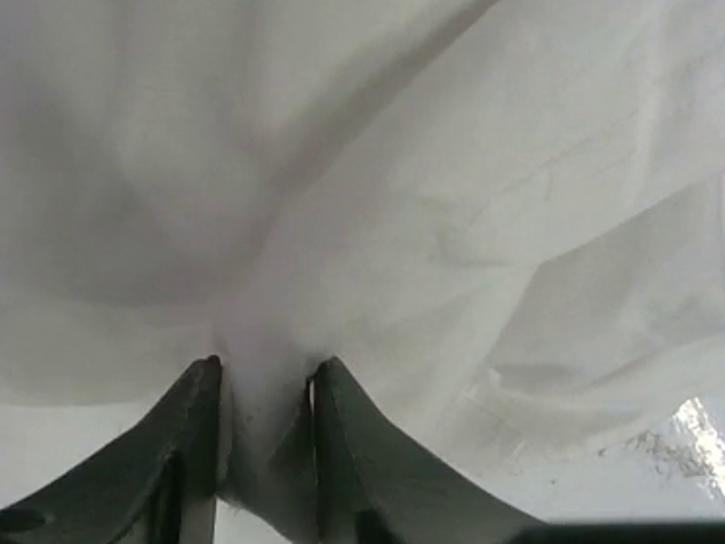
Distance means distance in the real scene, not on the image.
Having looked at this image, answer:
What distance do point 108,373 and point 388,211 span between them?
9.9 cm

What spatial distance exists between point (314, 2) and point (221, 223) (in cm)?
5.1

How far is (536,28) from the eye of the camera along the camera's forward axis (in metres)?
0.137

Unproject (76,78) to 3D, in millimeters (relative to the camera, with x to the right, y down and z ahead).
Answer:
(-57, -39, 148)

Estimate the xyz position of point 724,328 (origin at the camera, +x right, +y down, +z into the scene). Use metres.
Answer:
(0.101, 0.016, 0.228)

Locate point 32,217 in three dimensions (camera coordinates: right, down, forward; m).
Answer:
(-0.076, -0.013, 0.168)

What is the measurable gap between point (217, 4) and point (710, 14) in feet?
0.304

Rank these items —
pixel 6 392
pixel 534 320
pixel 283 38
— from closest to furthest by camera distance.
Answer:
pixel 283 38 → pixel 6 392 → pixel 534 320

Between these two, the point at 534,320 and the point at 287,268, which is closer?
the point at 287,268

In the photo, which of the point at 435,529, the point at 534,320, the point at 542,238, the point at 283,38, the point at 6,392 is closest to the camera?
the point at 435,529

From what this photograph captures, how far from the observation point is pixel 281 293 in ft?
0.467

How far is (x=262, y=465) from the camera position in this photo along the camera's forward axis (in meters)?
0.141

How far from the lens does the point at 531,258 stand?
0.161m

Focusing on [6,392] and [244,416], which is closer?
[244,416]

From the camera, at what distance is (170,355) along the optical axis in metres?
0.195

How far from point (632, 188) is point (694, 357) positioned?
0.298ft

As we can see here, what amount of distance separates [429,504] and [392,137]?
0.249 ft

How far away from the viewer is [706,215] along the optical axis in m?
0.217

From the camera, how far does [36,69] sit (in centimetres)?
14.9

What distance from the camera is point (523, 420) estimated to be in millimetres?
233

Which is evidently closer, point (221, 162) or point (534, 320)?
point (221, 162)

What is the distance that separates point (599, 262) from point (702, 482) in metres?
0.110

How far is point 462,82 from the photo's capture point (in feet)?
0.452
